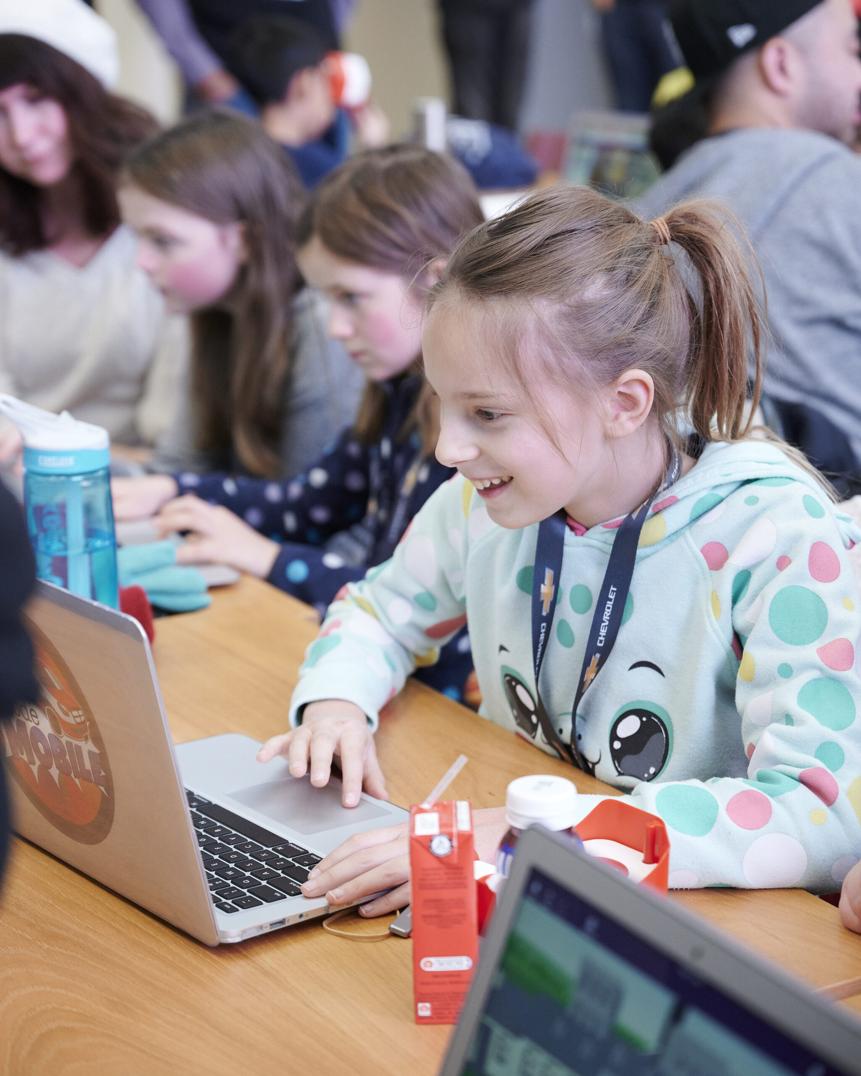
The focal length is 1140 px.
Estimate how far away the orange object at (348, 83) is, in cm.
360.4
